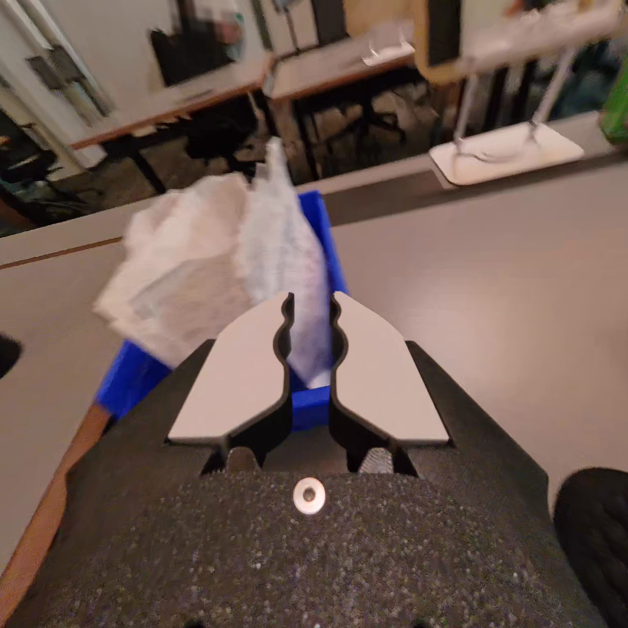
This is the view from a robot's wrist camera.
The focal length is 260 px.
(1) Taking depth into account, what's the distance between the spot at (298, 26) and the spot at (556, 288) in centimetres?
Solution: roughly 673.3 centimeters
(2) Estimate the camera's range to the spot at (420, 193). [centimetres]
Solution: roughly 52.3 centimeters
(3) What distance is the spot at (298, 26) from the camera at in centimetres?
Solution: roughly 469.4 centimeters
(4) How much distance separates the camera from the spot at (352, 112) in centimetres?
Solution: roughly 278.3 centimeters
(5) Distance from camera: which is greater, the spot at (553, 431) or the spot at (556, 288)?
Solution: the spot at (556, 288)
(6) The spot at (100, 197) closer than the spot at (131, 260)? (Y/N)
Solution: N
